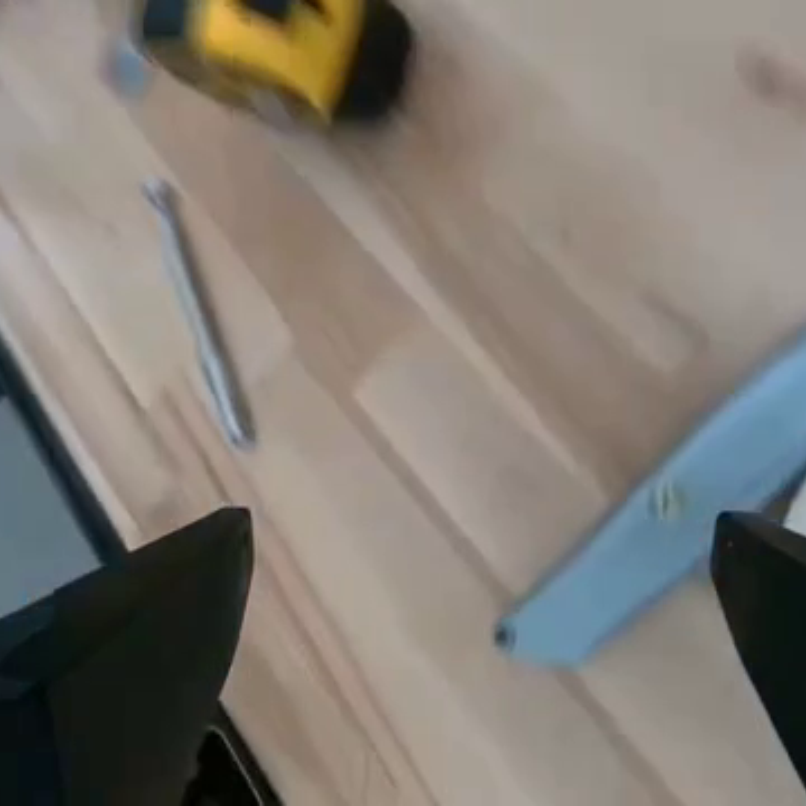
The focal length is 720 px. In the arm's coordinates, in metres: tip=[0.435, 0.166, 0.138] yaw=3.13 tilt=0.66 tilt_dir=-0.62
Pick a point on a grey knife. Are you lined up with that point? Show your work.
Grey knife: pixel (715, 491)
Going straight down, the gripper lands at: (672, 473)
Error right in the picture: about 0.012 m
Error up in the picture: about -0.004 m
Picture right, in the arm's axes = (cos(yaw), sin(yaw)) = (cos(3.13), sin(3.13)) = (-1.000, 0.012)
Picture up, in the arm's axes = (-sin(yaw), cos(yaw)) = (-0.012, -1.000)
Move = error right * picture right + error up * picture up = 0.012 * (-1.000, 0.012) + (-0.004) * (-0.012, -1.000) = (-0.012, 0.004) m
Goal = tip + move = (0.435, 0.166) + (-0.012, 0.004) = (0.423, 0.170) m
Distance to move = sqrt((-0.012)^2 + 0.004^2) = 0.013 m
Lined up (within 0.02 m)? 0.013 < 0.02, so yes
